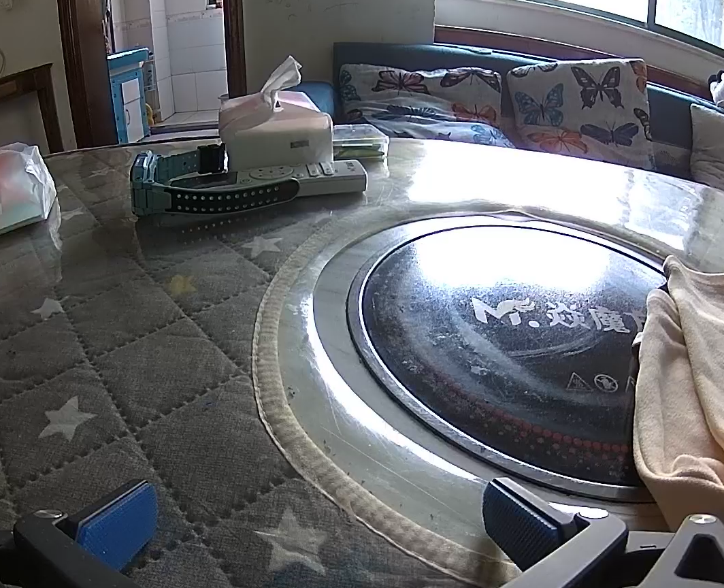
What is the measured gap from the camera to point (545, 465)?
0.548ft

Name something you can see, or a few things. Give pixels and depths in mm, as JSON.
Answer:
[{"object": "glossy black round hob", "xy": [494, 347], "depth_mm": 227}]

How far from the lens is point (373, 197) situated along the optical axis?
14.89 inches

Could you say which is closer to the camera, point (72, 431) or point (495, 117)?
point (72, 431)

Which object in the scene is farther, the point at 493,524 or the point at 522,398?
the point at 522,398

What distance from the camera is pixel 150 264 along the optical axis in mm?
281

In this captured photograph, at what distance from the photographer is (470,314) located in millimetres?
250

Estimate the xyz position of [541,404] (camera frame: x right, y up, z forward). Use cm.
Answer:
(7.4, -4.3, 19.5)

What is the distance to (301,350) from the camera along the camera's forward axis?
0.714ft

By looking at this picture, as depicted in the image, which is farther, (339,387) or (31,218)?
(31,218)

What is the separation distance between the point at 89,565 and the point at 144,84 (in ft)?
12.431

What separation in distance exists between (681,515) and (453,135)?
5.263 ft

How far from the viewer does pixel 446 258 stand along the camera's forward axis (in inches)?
11.81

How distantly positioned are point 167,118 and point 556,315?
4256 mm

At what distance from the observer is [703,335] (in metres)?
0.232

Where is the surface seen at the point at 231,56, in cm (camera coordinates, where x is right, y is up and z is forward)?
(-52.3, 102.1, 192.5)

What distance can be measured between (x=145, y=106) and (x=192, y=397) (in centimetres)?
372.2

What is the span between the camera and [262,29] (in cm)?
185.6
